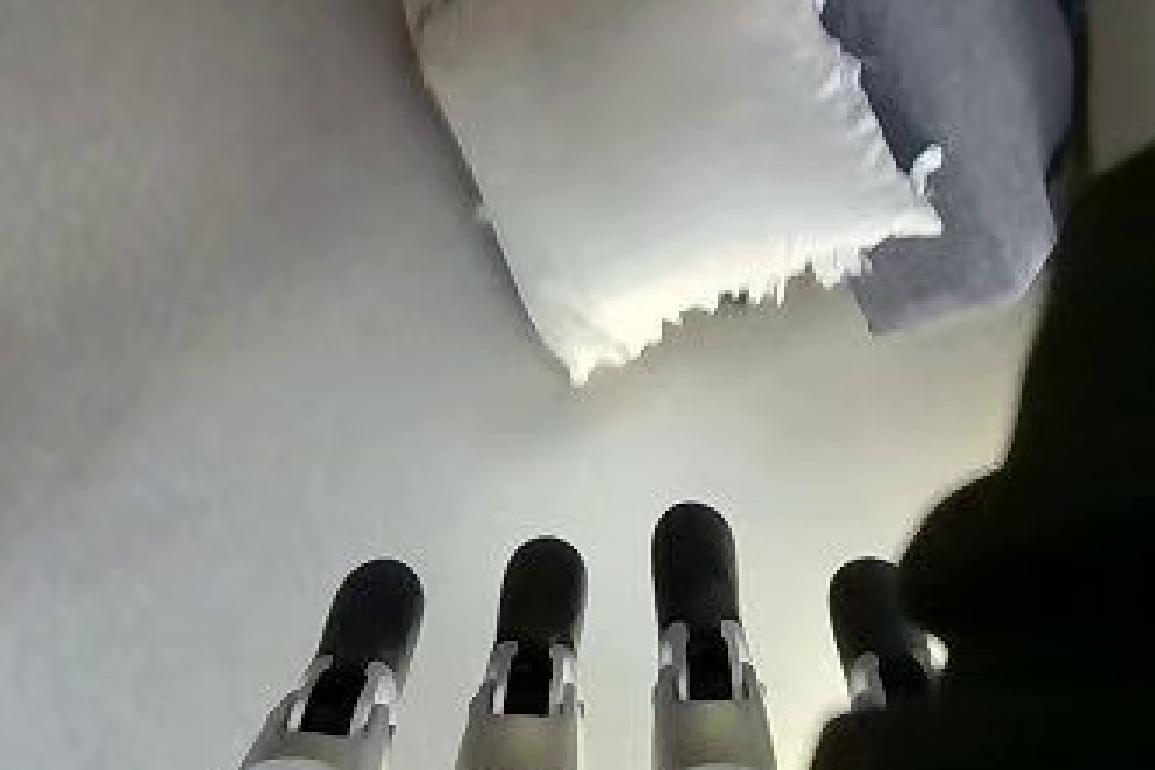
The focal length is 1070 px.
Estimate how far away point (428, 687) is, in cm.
87.2
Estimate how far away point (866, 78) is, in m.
0.968
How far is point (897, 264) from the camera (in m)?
1.015
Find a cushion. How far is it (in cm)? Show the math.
Location: (673, 148)
Edge pixels: (472, 178), (818, 25)
Apparent span = sqrt((818 - 472)**2 + (178 - 25)**2) = 378 px
Real span ~ 33.1 cm
Distance from the camera = focal length * real span / apparent span = 1070 * 33.1 / 378 = 93.7 cm
